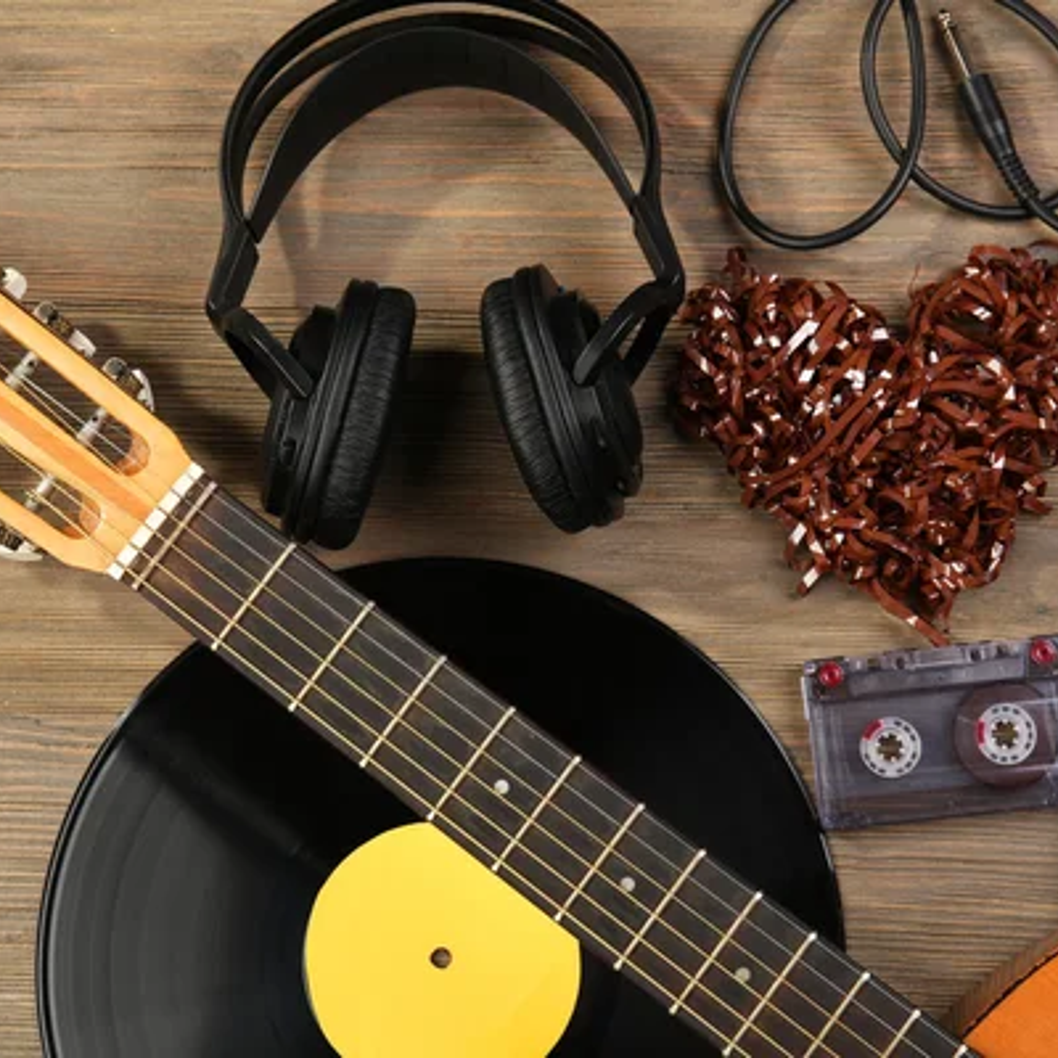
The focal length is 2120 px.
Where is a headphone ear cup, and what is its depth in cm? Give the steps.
Pixel: (363, 413)
Opposite edges: (334, 546), (392, 286)
Span in the image = √((392 − 334)² + (546 − 286)²) = 266 px
Physical span ≈ 9.3 cm
Distance from the camera = focal length × physical span / span in the image = 2120 × 9.3 / 266 = 74.1 cm
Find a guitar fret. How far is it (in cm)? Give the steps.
Pixel: (659, 908)
Opposite edges: (614, 969), (704, 850)
Span in the image = √((704 − 614)² + (969 − 850)²) = 149 px
Physical span ≈ 5.2 cm
Distance from the camera = focal length × physical span / span in the image = 2120 × 5.2 / 149 = 74.0 cm
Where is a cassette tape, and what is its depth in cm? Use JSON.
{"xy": [945, 731], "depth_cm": 81.9}
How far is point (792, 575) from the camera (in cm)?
83.2
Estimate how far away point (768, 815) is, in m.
0.788
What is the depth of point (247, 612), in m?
0.726
